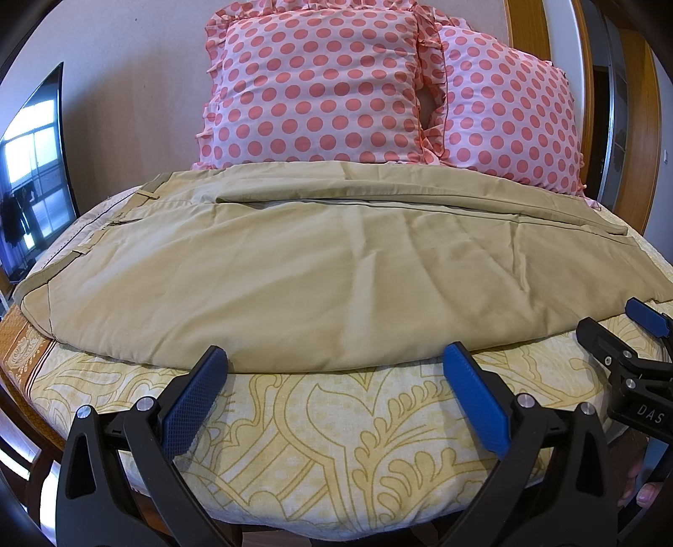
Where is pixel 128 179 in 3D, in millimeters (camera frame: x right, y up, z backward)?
(-626, 285, -560)

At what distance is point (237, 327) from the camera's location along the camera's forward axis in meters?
0.125

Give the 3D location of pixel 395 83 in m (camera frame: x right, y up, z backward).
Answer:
(0.114, 0.363, -0.387)

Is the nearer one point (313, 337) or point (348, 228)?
point (313, 337)

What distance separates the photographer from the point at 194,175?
420 millimetres

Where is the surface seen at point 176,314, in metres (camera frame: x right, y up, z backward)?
(-0.093, -0.024, -0.130)

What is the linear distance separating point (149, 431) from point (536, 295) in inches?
8.44

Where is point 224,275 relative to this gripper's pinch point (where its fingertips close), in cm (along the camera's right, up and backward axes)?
(-7.6, 3.3, -3.7)

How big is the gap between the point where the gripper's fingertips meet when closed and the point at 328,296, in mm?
32

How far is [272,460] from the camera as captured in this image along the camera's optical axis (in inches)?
2.95

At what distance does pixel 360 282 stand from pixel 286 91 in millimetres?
420

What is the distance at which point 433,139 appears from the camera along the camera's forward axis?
1.561 ft

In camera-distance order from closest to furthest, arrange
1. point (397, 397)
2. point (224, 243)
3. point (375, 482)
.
point (375, 482), point (397, 397), point (224, 243)

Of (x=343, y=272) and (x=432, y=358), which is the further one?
(x=343, y=272)

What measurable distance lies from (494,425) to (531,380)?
0.060 metres

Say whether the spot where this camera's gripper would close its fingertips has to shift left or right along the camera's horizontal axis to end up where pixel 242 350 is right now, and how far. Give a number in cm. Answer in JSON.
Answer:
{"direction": "left", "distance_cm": 4.4}

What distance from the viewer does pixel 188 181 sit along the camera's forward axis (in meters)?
0.401

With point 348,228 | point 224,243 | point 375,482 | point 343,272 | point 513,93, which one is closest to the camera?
point 375,482

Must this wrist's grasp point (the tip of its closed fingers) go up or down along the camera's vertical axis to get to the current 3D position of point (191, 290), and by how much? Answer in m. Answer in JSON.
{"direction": "up", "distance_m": 0.024}

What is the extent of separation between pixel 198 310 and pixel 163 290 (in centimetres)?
4.2

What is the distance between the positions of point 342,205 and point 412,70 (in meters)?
0.383

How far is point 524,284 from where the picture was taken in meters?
0.150

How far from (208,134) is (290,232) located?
0.426 m

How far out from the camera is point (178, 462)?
0.068m

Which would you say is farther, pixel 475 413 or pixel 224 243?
pixel 224 243

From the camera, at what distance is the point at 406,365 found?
0.370 ft

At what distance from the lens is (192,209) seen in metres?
0.262
